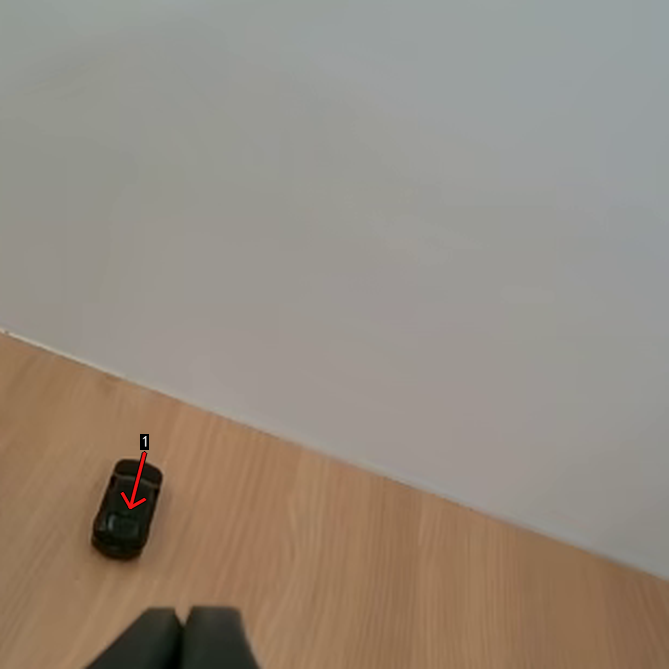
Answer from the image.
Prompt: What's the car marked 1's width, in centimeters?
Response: about 2.7 cm

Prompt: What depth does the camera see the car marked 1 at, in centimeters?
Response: about 42.7 cm

